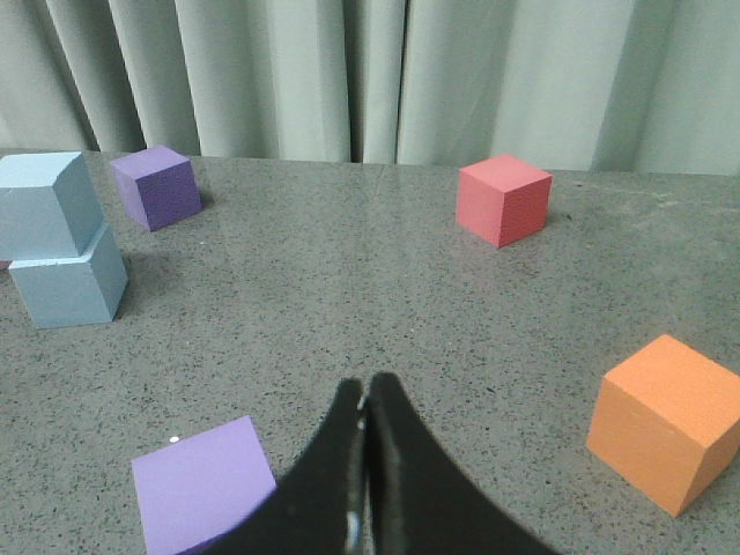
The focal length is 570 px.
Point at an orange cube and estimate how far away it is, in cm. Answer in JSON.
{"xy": [666, 415], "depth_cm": 29.5}
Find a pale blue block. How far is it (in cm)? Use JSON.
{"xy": [65, 291], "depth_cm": 44.5}
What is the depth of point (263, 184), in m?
0.66
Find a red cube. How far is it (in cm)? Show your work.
Pixel: (504, 191)
Edge pixels: (459, 194), (546, 207)
Apparent size = sqrt((546 - 459)^2 + (207 - 194)^2) = 88 px
Real size: about 8.2 cm
Depth = focal length * real size / apparent size = 570 * 8.2 / 88 = 53.1 cm
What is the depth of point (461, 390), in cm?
39.4
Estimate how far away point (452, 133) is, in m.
0.69
